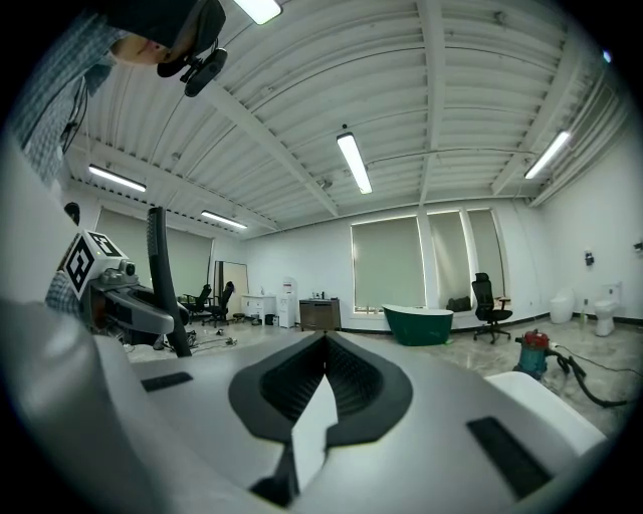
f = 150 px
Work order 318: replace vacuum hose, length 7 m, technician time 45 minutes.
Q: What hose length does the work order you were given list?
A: 7 m
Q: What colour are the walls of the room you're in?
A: The walls are white.
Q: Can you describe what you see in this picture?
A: It's a wide fisheye view of a bright room with a ribbed white ceiling, strip lights, covered windows, office chairs, a bathtub, a toilet and a vacuum with a hose, with a person in a cap at the upper left.
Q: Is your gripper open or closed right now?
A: I can't tell for certain from this view whether my gripper is open or closed.
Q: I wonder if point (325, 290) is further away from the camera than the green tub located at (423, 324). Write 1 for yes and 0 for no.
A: 1
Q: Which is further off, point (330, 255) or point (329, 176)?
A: point (330, 255)
